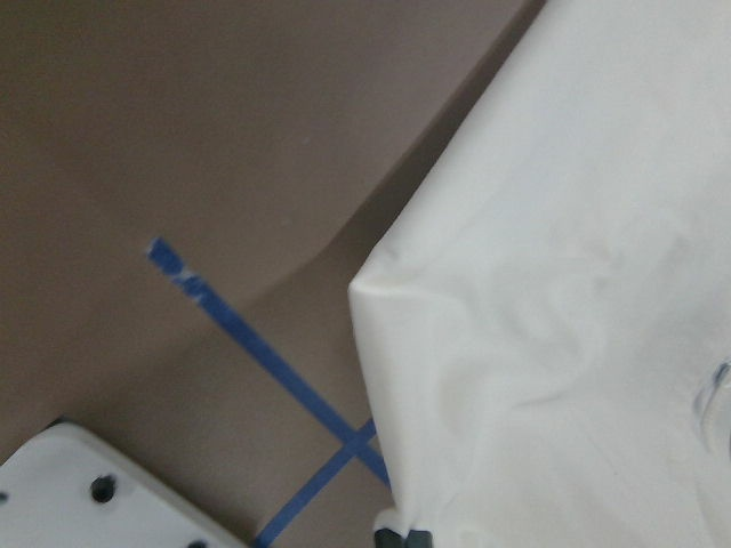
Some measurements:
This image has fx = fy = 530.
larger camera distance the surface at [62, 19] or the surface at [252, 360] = surface at [252, 360]
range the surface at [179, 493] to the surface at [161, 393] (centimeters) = 5.6
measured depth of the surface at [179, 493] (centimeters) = 27.5
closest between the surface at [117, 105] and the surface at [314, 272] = surface at [117, 105]
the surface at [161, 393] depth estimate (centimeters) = 26.4
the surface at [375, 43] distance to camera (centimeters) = 26.6
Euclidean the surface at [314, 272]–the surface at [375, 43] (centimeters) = 11.9
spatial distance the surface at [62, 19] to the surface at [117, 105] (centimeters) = 3.8
